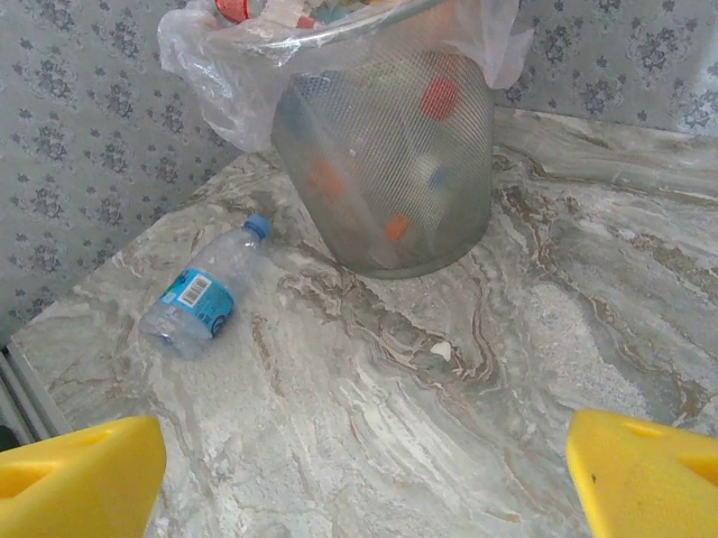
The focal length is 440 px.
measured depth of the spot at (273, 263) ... 56.8 cm
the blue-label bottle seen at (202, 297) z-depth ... 47.4 cm
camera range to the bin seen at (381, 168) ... 37.5 cm
